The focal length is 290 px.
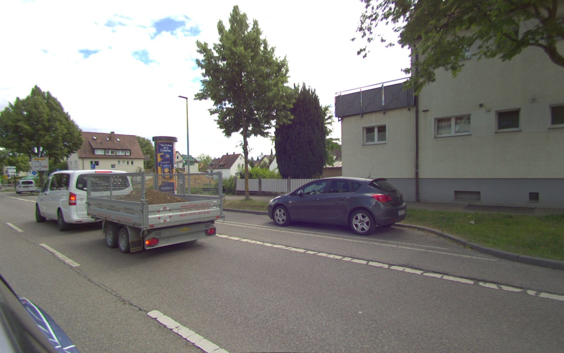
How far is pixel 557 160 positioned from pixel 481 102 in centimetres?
299

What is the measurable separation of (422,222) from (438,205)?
370 centimetres

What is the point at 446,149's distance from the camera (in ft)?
38.7

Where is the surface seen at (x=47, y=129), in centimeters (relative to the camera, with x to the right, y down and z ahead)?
(-2771, -534, 3525)

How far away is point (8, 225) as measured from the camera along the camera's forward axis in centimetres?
1047

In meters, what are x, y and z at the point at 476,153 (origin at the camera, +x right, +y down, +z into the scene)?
(7.57, -0.80, 11.13)

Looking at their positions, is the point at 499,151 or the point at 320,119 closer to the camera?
the point at 499,151

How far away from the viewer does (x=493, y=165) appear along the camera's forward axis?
10.8 m

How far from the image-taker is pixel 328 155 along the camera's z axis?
57.4 feet

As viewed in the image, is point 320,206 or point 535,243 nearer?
point 535,243

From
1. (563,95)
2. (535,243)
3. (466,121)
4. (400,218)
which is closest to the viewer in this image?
(535,243)

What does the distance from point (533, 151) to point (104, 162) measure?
77.4 metres

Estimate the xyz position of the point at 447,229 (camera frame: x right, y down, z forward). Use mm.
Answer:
(4427, 1354, 7645)

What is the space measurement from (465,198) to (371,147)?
4335 mm

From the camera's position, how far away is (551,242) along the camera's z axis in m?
5.77

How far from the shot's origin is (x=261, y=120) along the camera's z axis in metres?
15.3

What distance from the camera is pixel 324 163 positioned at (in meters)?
17.1

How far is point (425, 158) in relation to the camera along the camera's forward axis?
12290 millimetres

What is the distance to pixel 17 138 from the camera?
109 feet

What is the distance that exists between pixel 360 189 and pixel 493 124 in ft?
23.0

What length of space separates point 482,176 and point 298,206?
756 cm

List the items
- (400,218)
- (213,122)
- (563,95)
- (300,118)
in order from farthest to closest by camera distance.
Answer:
(300,118), (213,122), (563,95), (400,218)

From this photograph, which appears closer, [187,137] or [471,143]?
[471,143]
